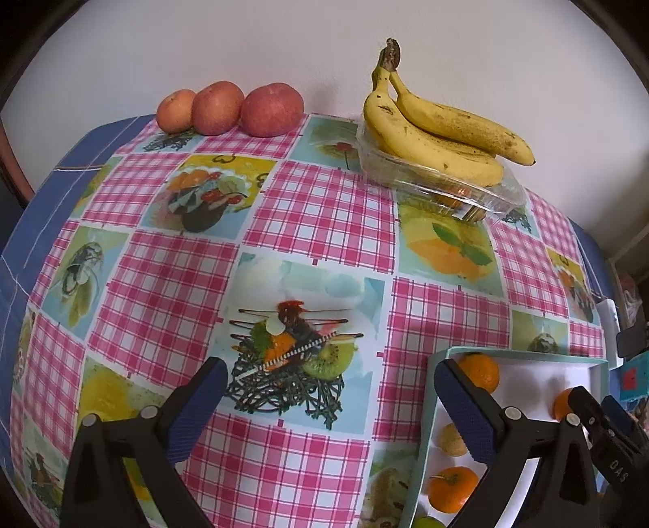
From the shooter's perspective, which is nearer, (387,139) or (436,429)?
(436,429)

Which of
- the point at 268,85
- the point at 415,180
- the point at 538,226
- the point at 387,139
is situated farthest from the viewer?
the point at 538,226

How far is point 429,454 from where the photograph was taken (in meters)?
0.14

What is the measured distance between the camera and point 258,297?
0.17 m

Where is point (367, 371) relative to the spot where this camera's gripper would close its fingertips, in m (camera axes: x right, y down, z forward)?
(0.027, 0.024, 0.032)

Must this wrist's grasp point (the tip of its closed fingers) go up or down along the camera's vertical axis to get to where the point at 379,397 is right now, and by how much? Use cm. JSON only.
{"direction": "down", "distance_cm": 4.1}

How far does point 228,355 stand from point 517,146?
1.104 ft

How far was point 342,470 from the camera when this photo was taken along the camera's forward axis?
13.1 centimetres

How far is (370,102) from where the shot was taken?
16.9cm

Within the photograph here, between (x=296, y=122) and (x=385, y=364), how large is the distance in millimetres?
286

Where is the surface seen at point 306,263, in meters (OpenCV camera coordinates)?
(-0.016, -0.017, 0.188)

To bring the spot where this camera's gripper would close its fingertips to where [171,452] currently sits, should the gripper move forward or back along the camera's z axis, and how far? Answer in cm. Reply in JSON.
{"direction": "back", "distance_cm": 7.8}

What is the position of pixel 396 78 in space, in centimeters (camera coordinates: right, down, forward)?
(6.4, -19.6, 17.0)

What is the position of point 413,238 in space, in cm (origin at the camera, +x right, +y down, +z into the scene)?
(7.5, -4.2, 20.9)

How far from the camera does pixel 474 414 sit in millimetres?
67

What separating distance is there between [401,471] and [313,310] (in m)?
0.13

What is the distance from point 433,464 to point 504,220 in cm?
29.0

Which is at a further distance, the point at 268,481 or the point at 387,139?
the point at 387,139

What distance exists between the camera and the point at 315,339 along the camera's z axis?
16.8cm

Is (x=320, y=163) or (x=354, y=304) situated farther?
(x=320, y=163)

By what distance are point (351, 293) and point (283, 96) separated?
24.0 cm

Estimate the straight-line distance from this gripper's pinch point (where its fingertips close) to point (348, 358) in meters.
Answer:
0.04

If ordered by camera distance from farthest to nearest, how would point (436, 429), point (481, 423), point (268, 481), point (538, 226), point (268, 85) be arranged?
point (538, 226) > point (268, 85) > point (436, 429) > point (268, 481) > point (481, 423)

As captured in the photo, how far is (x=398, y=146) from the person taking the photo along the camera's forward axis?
0.18 m

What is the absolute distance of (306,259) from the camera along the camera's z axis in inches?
7.45

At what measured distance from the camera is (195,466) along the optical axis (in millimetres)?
118

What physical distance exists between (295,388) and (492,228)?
268mm
